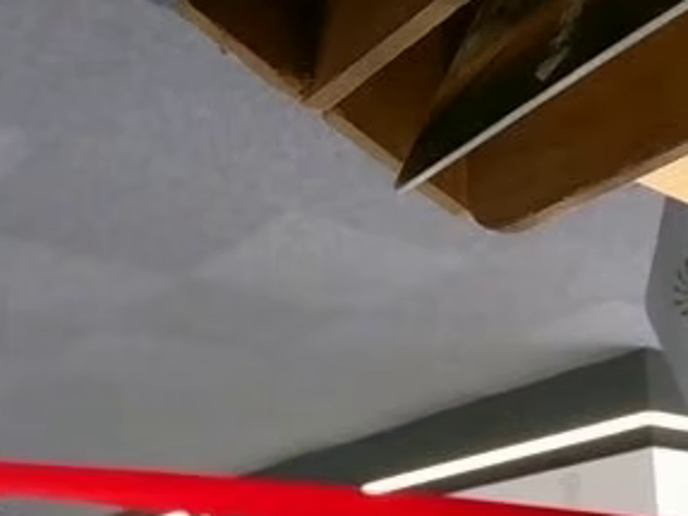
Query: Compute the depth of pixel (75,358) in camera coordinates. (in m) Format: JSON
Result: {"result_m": 3.535}
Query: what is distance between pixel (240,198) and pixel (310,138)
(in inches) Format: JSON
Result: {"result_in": 12.9}
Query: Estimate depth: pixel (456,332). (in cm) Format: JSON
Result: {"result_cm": 331.7}
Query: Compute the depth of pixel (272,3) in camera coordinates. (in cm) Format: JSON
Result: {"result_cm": 17.9}
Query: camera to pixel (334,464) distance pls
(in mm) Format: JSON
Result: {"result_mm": 4673}
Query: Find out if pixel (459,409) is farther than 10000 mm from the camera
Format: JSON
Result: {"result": false}
